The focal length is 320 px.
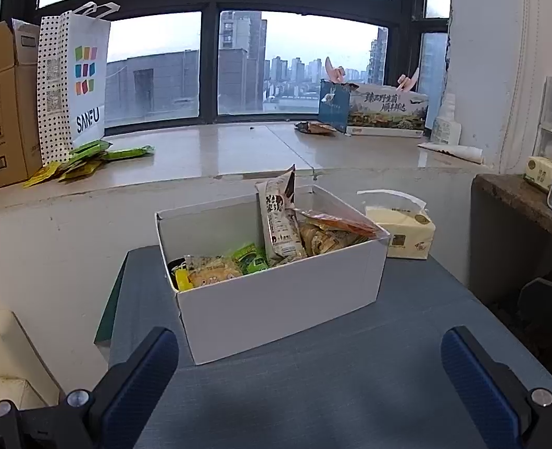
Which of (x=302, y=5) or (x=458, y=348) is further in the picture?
(x=302, y=5)

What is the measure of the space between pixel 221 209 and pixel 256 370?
10.29 inches

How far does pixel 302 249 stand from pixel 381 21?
3.387ft

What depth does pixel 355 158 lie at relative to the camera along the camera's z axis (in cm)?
71.4

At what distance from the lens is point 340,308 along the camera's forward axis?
1.422 feet

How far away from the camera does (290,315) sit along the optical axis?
0.39 meters

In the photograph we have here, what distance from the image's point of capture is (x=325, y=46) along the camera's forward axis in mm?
1045

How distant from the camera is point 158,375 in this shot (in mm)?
93

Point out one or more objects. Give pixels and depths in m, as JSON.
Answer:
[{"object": "snack box", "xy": [275, 302], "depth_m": 0.371}]

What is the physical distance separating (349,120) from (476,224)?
0.50 meters

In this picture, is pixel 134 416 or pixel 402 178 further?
pixel 402 178

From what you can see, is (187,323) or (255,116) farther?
(255,116)

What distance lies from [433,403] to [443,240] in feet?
2.01

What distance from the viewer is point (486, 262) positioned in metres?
0.93

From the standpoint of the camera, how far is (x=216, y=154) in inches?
27.77

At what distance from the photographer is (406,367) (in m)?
0.35

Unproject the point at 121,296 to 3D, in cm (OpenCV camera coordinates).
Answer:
(-25.7, 11.5, 47.6)

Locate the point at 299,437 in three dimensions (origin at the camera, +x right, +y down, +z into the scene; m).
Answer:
(0.018, 0.220, 0.280)
